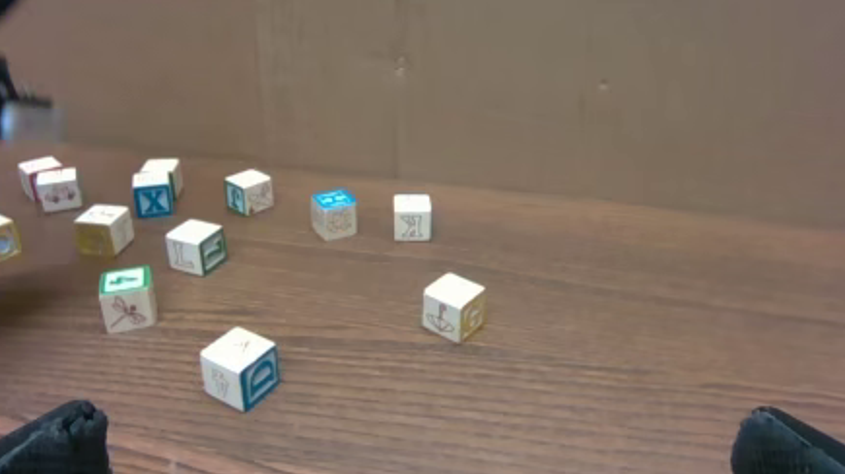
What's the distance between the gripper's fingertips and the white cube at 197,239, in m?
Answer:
0.410 m
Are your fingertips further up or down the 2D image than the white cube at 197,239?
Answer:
down
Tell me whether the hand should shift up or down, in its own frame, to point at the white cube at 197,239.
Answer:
down
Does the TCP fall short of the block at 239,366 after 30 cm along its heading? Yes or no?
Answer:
no
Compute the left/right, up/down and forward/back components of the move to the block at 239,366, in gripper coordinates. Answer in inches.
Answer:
4.2 in to the left; 5.8 in down; 7.9 in forward
